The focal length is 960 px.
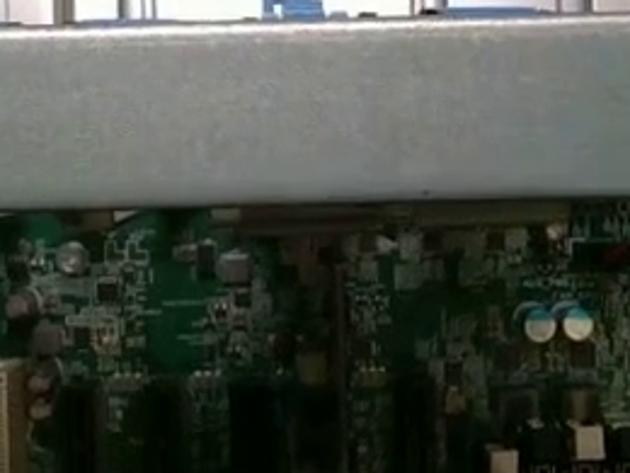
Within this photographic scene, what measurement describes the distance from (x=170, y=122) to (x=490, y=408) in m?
0.176

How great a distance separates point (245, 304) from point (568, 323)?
78 millimetres

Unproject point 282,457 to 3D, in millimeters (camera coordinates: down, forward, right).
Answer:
(54, 240, -8)

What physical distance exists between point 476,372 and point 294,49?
171mm

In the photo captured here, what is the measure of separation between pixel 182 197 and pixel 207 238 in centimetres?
15.3

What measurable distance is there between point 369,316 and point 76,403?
7.5cm

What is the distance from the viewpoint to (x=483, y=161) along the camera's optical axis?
0.086 metres

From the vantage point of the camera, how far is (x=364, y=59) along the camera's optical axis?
8.4cm

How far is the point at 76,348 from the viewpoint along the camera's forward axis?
9.35 inches

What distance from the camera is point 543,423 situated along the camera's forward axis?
0.242m

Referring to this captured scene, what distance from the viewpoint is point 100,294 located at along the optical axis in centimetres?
23.7

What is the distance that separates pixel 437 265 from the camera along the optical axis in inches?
9.45

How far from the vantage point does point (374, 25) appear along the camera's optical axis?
0.277 ft

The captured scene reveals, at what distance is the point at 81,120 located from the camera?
8.4 centimetres

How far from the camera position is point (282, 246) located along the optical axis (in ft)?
0.783

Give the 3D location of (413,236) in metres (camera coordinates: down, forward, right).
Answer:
(0.000, 0.239, 0.024)

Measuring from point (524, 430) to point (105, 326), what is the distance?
0.346ft

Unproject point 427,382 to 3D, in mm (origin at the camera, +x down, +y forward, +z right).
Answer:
(35, 235, 27)
